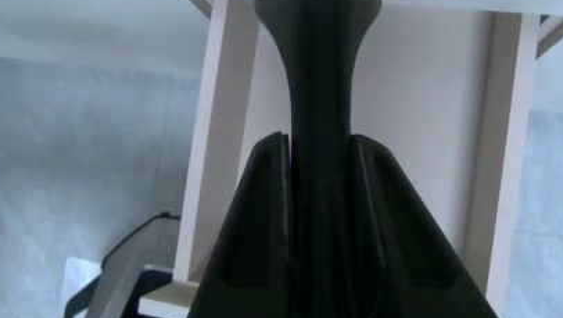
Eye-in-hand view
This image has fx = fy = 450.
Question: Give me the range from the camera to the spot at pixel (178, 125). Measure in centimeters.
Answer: 113.8 centimeters

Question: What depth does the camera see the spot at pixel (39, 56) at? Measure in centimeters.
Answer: 108.0 centimeters

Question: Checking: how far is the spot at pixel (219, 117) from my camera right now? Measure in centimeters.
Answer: 55.6 centimeters

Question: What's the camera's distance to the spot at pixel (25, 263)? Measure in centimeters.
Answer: 121.5 centimeters

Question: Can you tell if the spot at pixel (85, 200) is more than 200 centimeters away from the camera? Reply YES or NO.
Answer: NO

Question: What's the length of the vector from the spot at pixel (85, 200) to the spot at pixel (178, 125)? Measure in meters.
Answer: 0.319 meters

